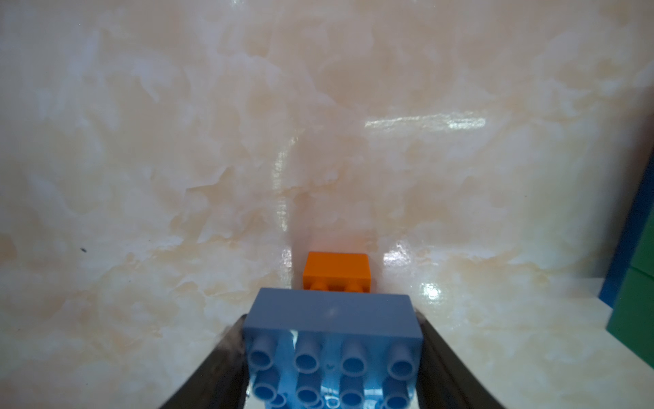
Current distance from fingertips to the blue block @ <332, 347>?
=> 2.1 cm.
